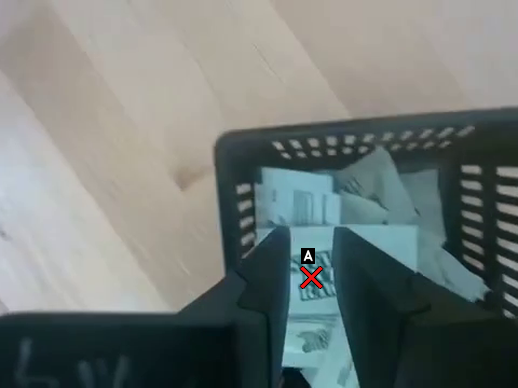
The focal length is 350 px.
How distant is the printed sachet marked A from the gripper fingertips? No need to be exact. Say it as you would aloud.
Three centimetres
